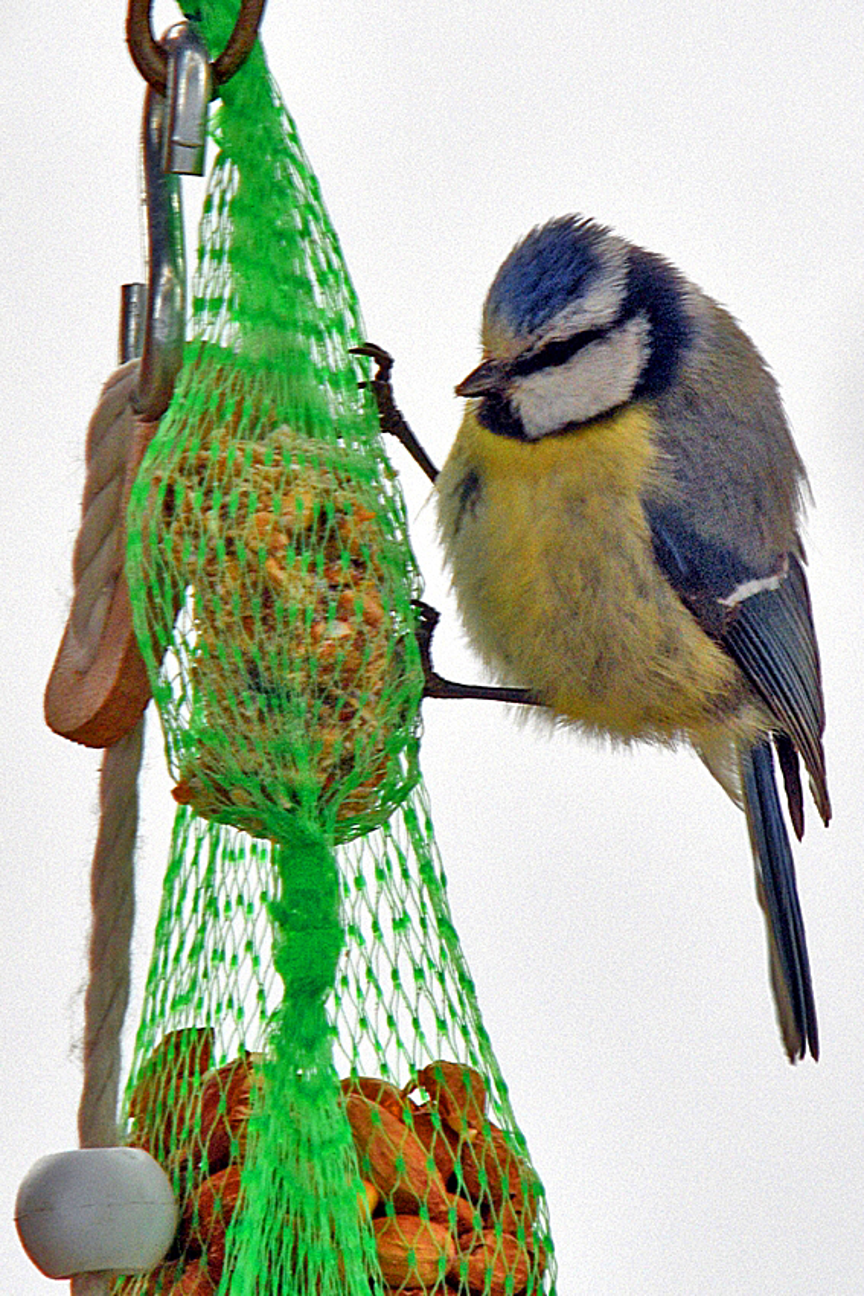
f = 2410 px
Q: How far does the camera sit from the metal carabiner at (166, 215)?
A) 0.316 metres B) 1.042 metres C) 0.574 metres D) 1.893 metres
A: A)
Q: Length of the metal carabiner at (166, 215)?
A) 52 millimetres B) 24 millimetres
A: A)
